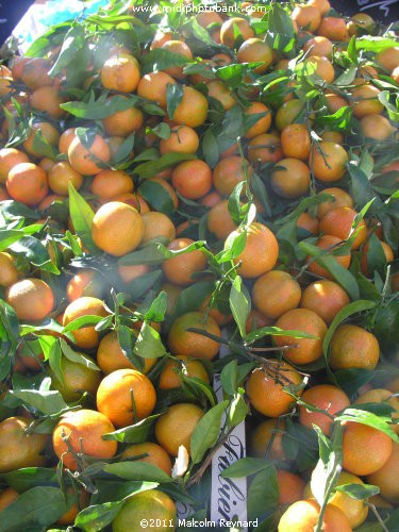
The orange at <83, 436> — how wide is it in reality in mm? about 56mm
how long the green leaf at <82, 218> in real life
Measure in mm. about 85mm
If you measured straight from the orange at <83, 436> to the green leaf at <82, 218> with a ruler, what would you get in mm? about 258mm
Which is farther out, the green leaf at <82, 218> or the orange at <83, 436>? the green leaf
